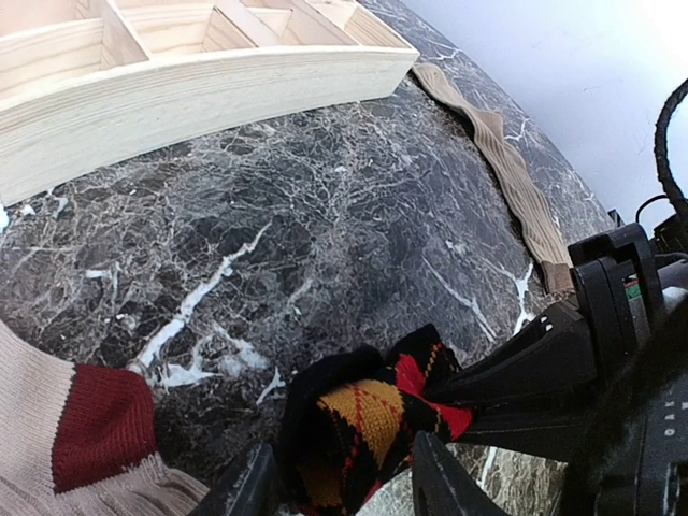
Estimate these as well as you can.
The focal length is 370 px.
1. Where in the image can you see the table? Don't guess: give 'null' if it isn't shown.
<323, 215>
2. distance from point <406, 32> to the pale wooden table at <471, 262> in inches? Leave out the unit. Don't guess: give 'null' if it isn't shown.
null
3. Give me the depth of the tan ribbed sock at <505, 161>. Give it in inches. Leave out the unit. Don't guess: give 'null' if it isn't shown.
14.0
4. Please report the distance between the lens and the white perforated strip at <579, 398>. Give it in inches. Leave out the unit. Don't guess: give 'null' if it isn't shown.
null
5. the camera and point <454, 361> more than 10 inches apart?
no
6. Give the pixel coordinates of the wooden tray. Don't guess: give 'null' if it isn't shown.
<194, 91>
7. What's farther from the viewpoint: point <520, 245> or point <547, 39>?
point <547, 39>
